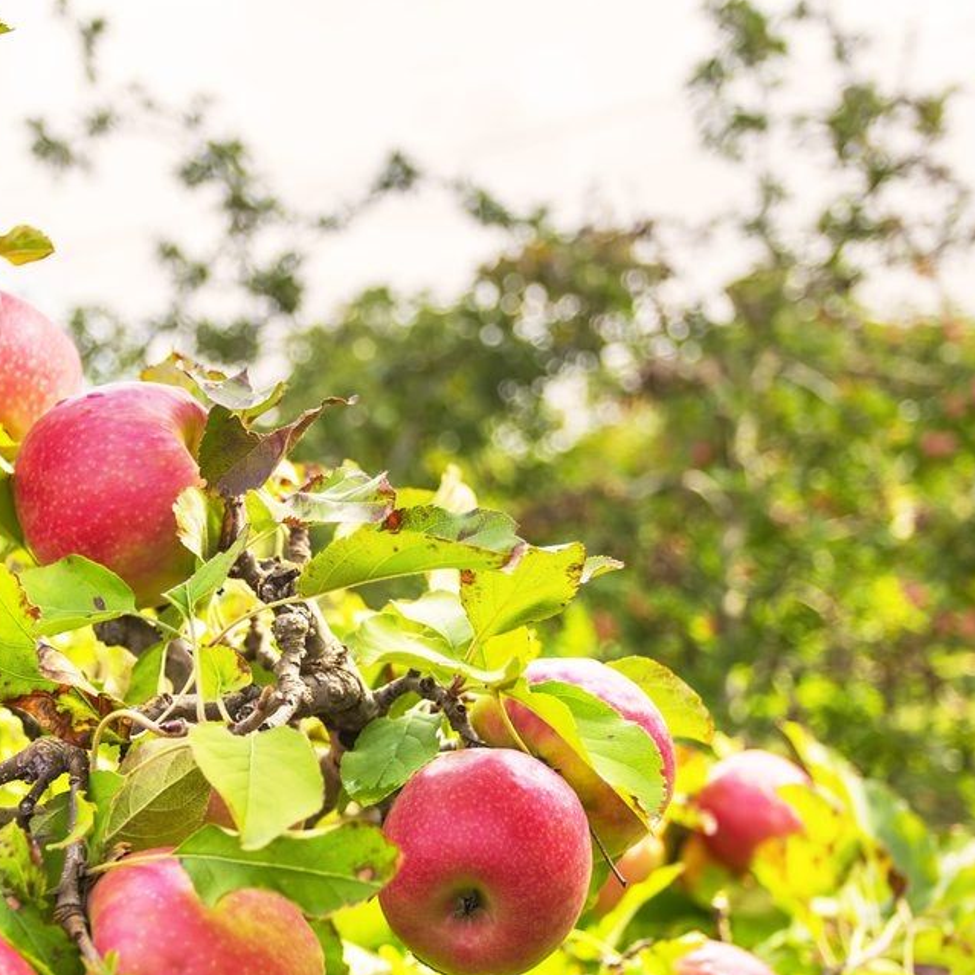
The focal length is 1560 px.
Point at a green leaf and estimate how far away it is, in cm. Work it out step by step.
Position in the image: (293, 865)
Endpoints: (176, 858), (394, 867)
Apparent size = √((394 - 176)² + (867 - 858)²) = 218 px
Actual size ≈ 6.2 cm
Distance from the camera = focal length × actual size / apparent size = 1560 × 6.2 / 218 = 44.4 cm
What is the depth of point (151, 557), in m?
0.579
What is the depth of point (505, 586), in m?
0.533
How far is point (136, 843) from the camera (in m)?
0.502
